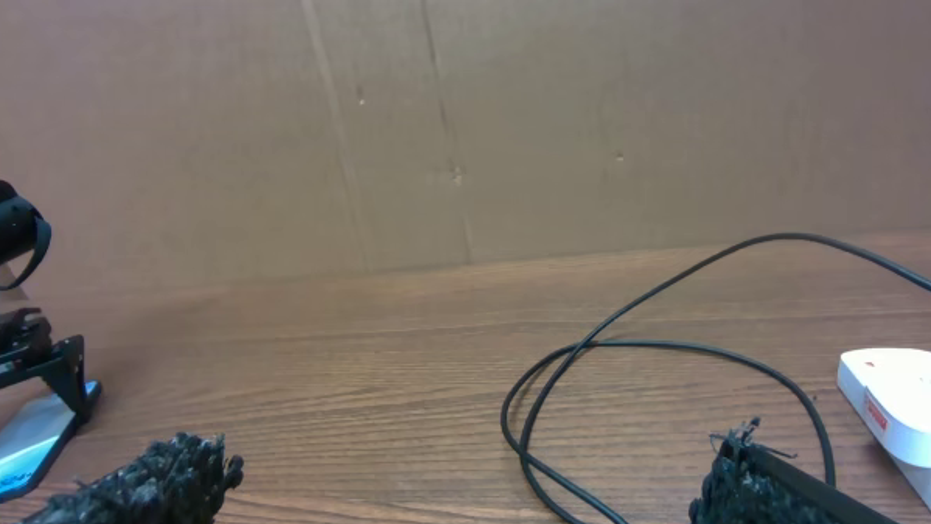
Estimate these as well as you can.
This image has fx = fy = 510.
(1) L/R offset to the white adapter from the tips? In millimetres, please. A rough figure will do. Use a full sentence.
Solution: To be in line with the white adapter, the fingertips should slide 240 millimeters to the right.
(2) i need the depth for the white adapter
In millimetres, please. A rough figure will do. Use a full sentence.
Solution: Looking through the camera, the white adapter is about 276 millimeters away.
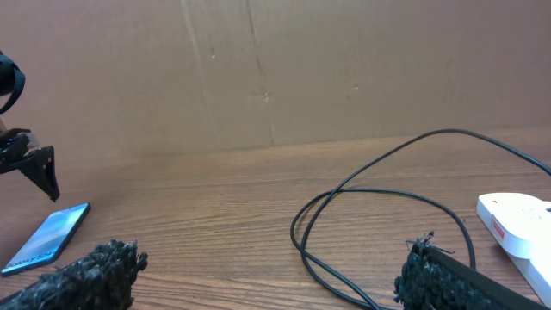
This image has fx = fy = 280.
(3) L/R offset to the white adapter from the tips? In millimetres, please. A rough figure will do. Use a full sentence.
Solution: To be in line with the white adapter, the fingertips should slide 240 millimeters to the right.
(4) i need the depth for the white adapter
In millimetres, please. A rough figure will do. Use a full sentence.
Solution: Looking through the camera, the white adapter is about 276 millimeters away.
